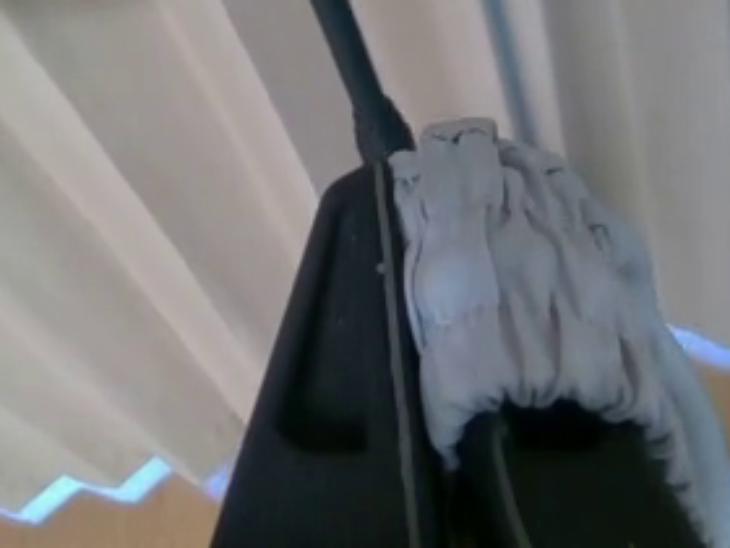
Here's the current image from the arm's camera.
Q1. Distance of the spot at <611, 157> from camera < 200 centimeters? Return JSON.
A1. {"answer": true}

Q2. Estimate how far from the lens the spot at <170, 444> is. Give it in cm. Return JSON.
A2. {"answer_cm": 126.1}

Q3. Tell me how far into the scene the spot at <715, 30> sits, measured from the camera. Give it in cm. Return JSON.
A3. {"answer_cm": 71.5}

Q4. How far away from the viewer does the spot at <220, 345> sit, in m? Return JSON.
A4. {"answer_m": 1.048}

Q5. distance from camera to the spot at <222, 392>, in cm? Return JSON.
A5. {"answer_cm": 114.6}

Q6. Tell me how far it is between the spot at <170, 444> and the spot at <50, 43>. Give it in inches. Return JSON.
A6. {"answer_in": 28.3}

